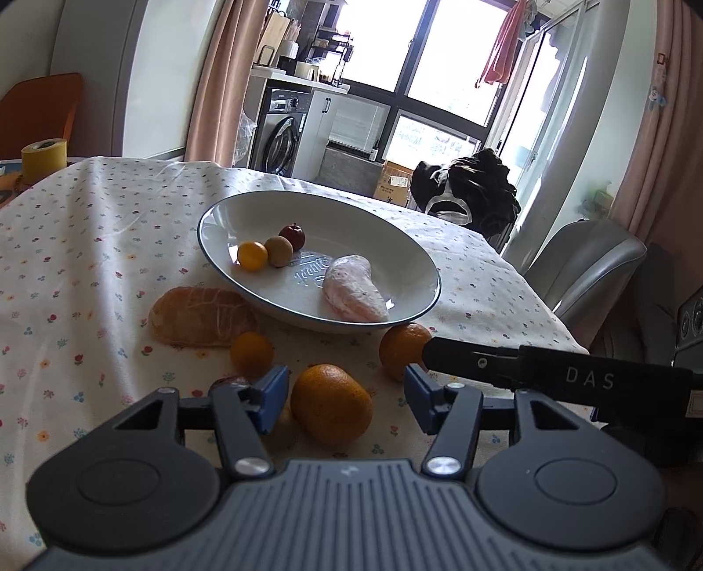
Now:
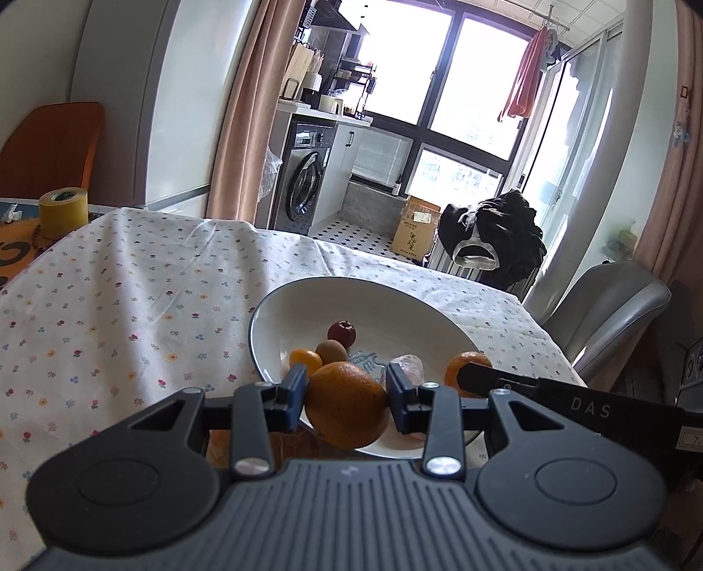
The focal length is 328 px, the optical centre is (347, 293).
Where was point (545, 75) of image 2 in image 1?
[524, 44]
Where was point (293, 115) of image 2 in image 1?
[268, 81]
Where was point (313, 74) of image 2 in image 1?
[289, 43]
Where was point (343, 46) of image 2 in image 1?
[321, 16]
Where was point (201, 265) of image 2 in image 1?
[168, 193]
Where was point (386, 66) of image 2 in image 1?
[364, 35]
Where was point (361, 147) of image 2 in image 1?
[338, 114]
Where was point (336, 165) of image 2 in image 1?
[312, 131]
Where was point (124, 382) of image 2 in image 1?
[84, 274]
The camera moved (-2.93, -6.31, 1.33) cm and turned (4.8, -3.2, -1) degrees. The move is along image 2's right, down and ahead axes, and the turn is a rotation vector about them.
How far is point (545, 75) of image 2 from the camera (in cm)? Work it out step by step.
In image 1: (524, 44)
Lens distortion: too large to triangulate
Depth ≈ 150.5 cm
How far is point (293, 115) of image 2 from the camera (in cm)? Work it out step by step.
In image 1: (268, 81)
Lens distortion: too large to triangulate
Depth ≈ 137.3 cm
